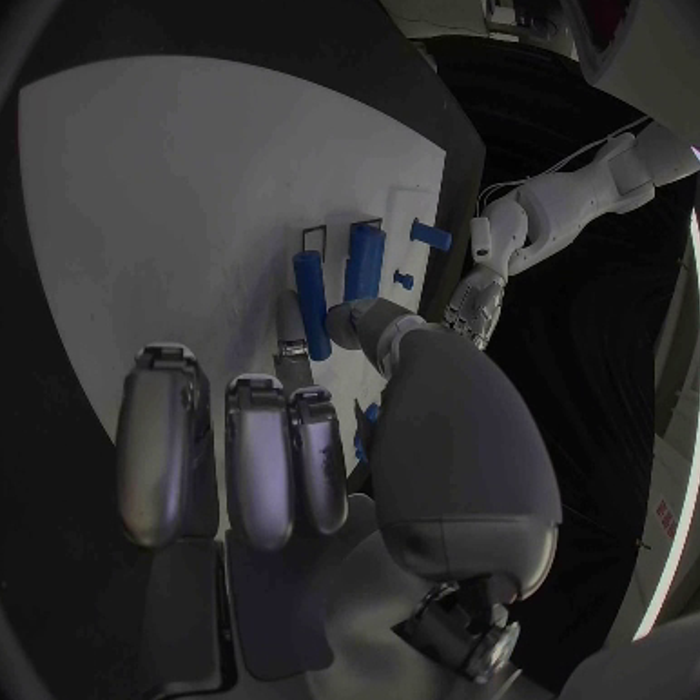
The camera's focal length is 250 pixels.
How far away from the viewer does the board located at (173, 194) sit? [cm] 7.6 centimeters
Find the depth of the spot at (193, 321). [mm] 101 millimeters
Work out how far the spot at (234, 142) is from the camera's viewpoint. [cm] 8.8 centimeters
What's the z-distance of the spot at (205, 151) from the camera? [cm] 8.0 centimeters
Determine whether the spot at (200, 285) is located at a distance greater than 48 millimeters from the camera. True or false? true
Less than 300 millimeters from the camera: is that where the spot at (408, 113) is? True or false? true
